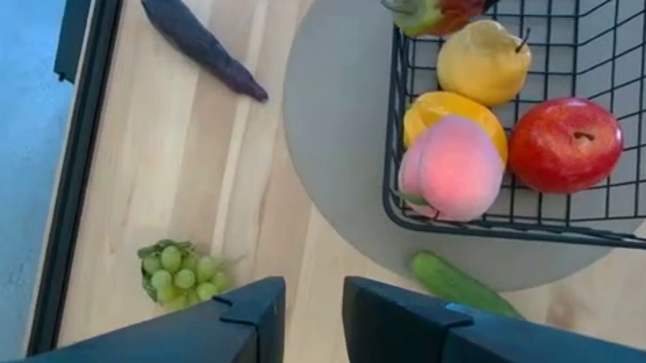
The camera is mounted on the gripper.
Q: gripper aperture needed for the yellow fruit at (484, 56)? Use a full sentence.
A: Side to side, the width of the yellow fruit at (484, 56) is about 2.9 inches.
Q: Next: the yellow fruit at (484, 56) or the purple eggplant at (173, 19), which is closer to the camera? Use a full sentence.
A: In the depth comparison of the yellow fruit at (484, 56) and the purple eggplant at (173, 19), the closer one is the yellow fruit.
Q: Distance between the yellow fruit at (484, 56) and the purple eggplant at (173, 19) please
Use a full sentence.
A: The segment joining the yellow fruit at (484, 56) and the purple eggplant at (173, 19) has a length of 11.7 inches.
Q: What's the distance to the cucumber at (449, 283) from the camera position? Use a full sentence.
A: Looking through the camera, the cucumber at (449, 283) is about 15.5 inches away.
